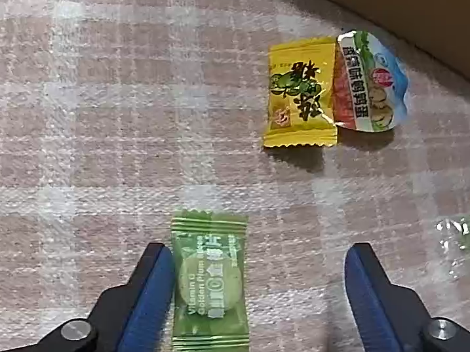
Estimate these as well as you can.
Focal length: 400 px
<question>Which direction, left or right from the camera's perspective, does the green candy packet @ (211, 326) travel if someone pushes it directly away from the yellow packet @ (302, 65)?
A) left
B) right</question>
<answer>A</answer>
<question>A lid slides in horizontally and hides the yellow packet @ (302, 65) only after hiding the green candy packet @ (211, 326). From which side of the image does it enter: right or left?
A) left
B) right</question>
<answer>A</answer>
